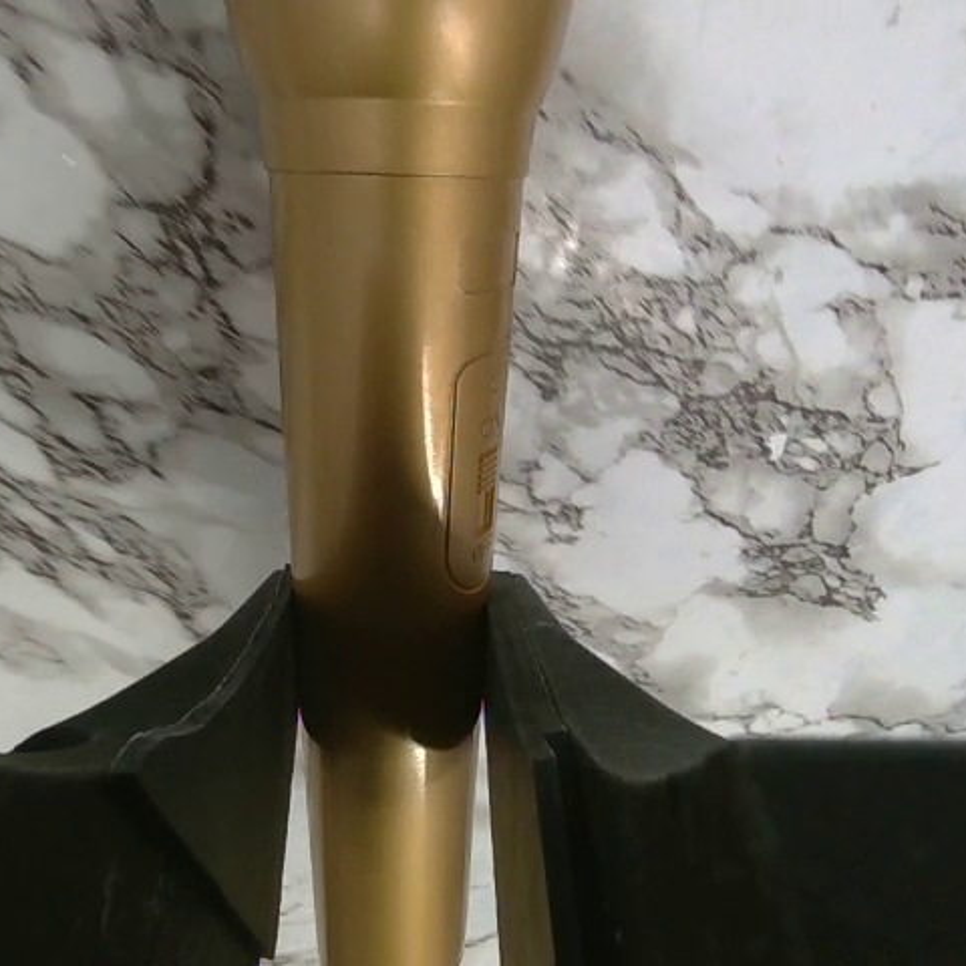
[request] So how far away from us is the gold microphone at pixel (399, 105) in this picture?
A. 0.089 m B. 0.033 m C. 0.020 m D. 0.054 m
[reply] A. 0.089 m
